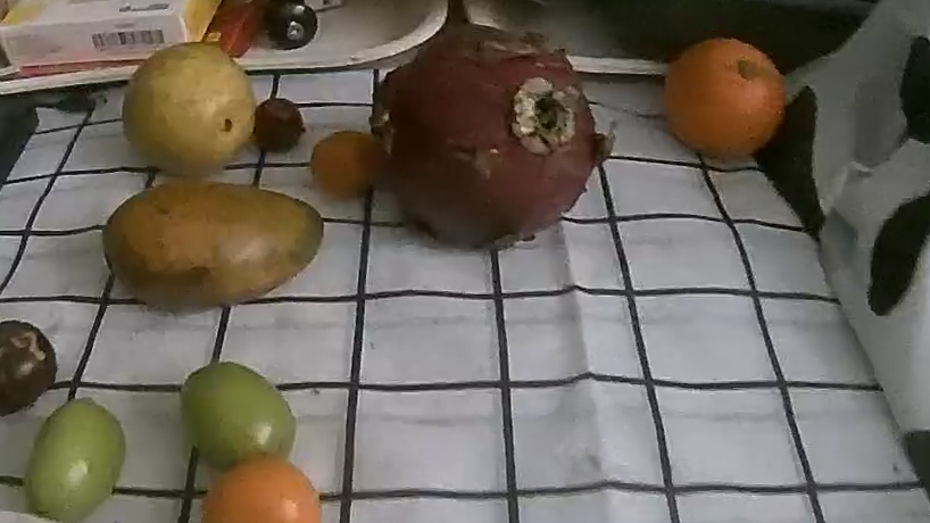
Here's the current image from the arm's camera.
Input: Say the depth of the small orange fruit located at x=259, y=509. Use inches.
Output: 8.3 in
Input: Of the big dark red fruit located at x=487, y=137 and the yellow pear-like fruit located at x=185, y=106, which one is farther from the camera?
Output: the yellow pear-like fruit
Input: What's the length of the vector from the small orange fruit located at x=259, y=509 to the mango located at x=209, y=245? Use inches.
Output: 3.7 in
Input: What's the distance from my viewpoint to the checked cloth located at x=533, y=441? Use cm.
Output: 24.4 cm
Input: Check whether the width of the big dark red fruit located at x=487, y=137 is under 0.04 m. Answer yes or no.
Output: no
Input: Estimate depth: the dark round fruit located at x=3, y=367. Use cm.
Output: 24.8 cm
